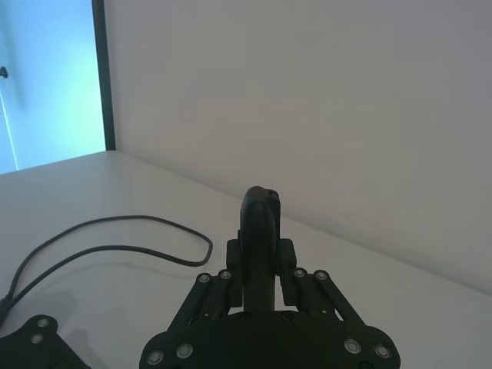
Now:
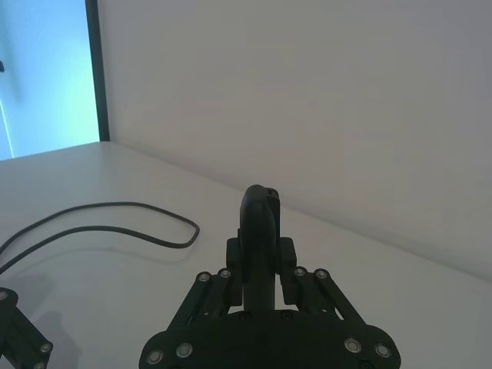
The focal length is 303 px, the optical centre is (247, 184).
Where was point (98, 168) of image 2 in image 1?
[108, 180]
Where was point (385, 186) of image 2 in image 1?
[390, 200]
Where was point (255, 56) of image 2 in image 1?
[263, 72]
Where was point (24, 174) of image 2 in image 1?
[36, 187]
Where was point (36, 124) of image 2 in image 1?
[39, 129]
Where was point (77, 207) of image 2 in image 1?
[91, 222]
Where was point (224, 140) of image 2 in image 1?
[231, 152]
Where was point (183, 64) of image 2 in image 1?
[190, 78]
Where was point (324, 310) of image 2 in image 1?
on the gripper
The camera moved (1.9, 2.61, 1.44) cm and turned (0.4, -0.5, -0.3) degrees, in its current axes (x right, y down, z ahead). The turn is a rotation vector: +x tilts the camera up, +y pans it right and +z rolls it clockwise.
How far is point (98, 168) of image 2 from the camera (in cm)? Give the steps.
Match in image 1: (108, 180)
Lens distortion: small
Without the rotation = (108, 180) rotated by (-0.4, 0.5, 0.3) degrees = (111, 181)
Disparity in x = 111 - 98 = 13 px
Pixels from centre = 111 - 247 = -136 px
Depth = (focal length * move right - pixels from centre * move ahead) / disparity = (303 * 1.9 - (-136) * 1.44) / 13 = (575.7 - (-195.84)) / 13 = 771.54 / 13 = 59.3 cm
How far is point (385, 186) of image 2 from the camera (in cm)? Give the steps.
Match in image 1: (390, 200)
Lens distortion: small
Without the rotation = (390, 200) rotated by (-0.4, 0.5, 0.3) degrees = (393, 203)
Disparity in y = 203 - 186 = 17 px
Pixels from centre = 203 - 184 = 19 px
Depth = (focal length * move down - pixels from centre * move ahead) / disparity = (303 * 2.61 - 19 * 1.44) / 17 = (790.83 - 27.36) / 17 = 763.47 / 17 = 44.9 cm
